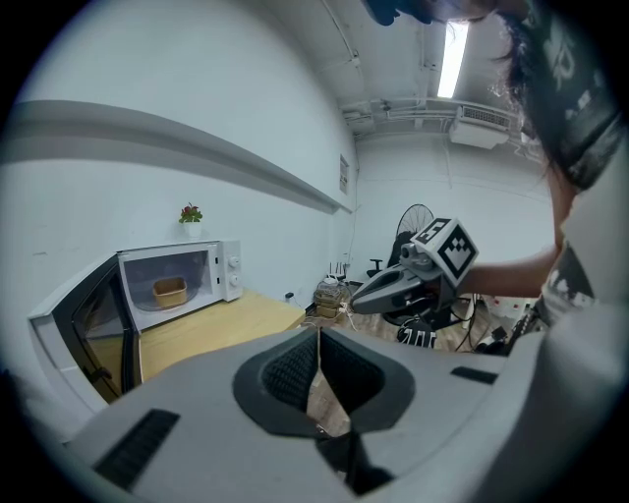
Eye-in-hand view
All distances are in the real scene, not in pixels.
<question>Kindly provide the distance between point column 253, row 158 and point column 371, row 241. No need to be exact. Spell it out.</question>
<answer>Two hundred forty-five centimetres</answer>
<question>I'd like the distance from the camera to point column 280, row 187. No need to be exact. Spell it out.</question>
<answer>One hundred twenty-one centimetres</answer>
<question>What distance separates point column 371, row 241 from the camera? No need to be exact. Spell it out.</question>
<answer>Two hundred seventy-three centimetres</answer>
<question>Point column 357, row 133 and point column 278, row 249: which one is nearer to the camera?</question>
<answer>Point column 278, row 249</answer>
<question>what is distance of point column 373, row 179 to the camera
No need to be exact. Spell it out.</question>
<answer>Two hundred sixty-eight centimetres</answer>
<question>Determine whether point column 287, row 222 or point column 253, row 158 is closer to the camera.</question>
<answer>Point column 253, row 158</answer>
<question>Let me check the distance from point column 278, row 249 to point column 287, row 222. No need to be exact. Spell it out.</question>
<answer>Twenty-seven centimetres</answer>
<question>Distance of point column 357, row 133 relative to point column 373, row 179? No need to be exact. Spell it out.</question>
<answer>One hundred seven centimetres</answer>
